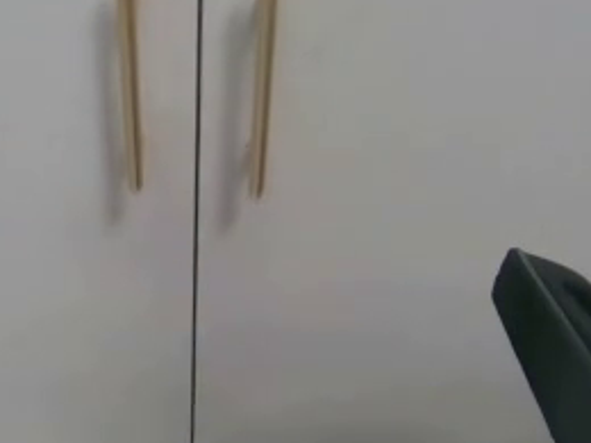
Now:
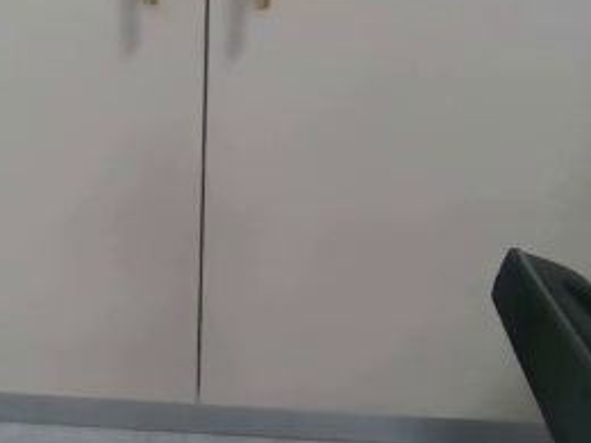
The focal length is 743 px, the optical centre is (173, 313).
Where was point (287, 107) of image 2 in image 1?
[283, 276]
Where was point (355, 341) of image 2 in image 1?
out of view
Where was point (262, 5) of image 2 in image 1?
[256, 191]
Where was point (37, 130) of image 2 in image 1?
[17, 291]
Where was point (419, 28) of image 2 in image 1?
[426, 207]
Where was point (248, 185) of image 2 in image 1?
[242, 344]
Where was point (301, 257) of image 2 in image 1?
[298, 409]
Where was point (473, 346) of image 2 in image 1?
out of view
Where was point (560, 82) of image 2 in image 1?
[577, 258]
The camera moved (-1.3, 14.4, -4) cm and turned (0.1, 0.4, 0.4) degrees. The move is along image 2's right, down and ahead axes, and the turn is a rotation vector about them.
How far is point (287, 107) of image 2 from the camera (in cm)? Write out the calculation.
In image 1: (283, 276)
Lens distortion: small
Corrected for the turn = (283, 276) rotated by (-0.1, -0.4, -0.4) degrees = (277, 277)
Disparity in y = 277 − 107 = 170 px
Pixels from centre = 277 − 313 = -36 px
Depth = (focal length × move down − pixels from centre × move ahead) ÷ disparity = (743 × 14.4 − (-36) × (-4)) ÷ 170 = (10699.2 − 144) ÷ 170 = 10555.2 ÷ 170 = 62.1 cm
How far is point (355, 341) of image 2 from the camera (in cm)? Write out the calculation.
In image 1: out of view, so can't triangulate
Depth ≈ 80.0 cm
